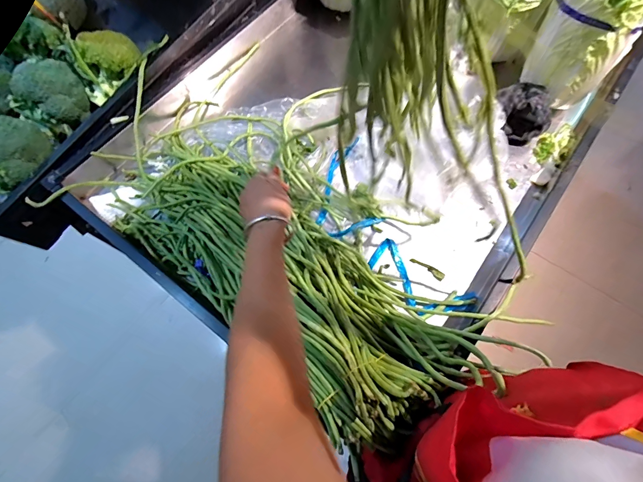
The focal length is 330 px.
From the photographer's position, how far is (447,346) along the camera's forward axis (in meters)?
0.490

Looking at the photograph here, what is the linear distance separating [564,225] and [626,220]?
0.930 feet

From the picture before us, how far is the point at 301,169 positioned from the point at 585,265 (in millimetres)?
1464

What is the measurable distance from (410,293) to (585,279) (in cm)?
126.5

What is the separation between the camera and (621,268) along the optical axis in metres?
1.463

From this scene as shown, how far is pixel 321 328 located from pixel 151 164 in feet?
1.746

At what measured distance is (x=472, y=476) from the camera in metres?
0.207

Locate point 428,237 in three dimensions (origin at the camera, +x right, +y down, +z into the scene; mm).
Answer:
(211, -7, 647)

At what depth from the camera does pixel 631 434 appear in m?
0.171

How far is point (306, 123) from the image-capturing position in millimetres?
755

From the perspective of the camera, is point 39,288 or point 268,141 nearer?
point 268,141

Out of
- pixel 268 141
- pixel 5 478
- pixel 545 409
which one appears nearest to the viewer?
pixel 545 409

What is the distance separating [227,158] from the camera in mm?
715

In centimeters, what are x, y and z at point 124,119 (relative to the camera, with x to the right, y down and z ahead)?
(-41.1, -25.3, 71.2)

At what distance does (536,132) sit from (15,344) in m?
2.071

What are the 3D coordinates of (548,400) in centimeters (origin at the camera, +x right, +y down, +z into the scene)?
(18.1, 12.7, 25.9)

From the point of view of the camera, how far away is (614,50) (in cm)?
59.9

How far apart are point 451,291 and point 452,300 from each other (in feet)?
0.075

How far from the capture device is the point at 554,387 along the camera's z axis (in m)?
0.274

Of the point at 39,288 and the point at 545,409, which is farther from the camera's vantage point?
the point at 39,288

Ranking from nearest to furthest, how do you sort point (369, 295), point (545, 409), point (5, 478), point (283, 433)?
point (283, 433), point (545, 409), point (369, 295), point (5, 478)

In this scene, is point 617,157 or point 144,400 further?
point 617,157

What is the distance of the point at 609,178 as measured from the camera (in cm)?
164.6
